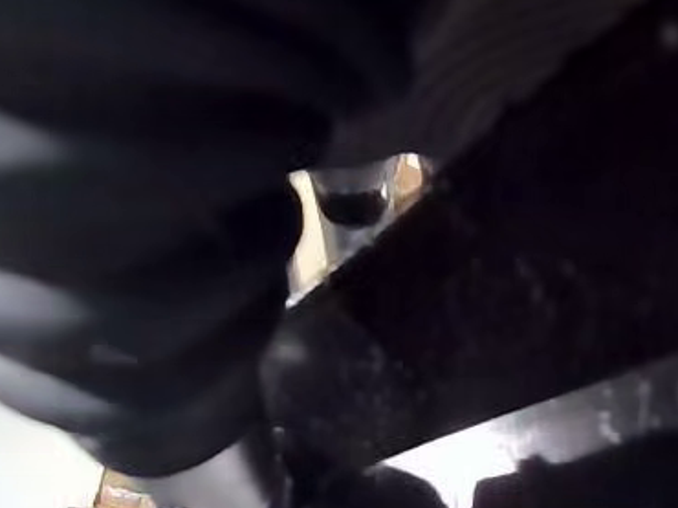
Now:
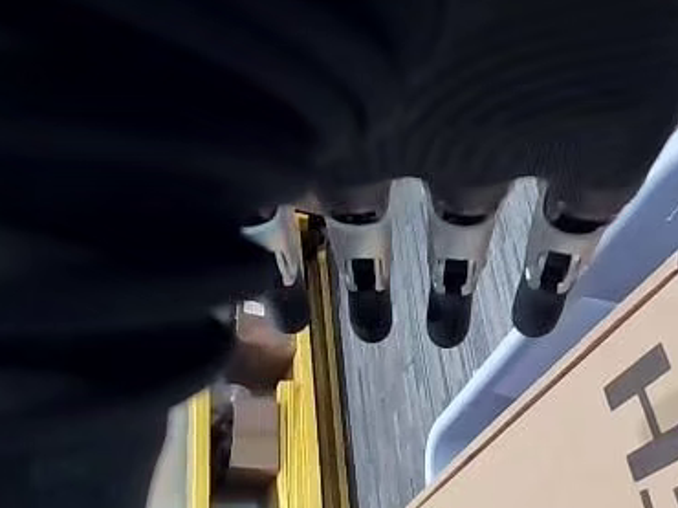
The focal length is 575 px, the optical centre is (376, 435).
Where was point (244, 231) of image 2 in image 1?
on the gripper
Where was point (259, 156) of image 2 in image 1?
on the gripper
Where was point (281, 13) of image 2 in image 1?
on the gripper
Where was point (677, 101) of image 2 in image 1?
on the gripper
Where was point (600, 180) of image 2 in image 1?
on the gripper
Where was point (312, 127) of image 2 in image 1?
on the gripper
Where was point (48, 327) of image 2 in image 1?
on the gripper
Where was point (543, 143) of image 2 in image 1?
on the gripper
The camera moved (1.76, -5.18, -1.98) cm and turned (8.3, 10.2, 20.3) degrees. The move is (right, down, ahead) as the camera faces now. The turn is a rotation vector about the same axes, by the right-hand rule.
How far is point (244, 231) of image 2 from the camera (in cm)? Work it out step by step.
In image 1: it moves with the camera, so can't triangulate
Depth by eye ≈ 6.8 cm
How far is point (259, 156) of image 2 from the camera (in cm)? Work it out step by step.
In image 1: it moves with the camera, so can't triangulate
Depth by eye ≈ 6.0 cm
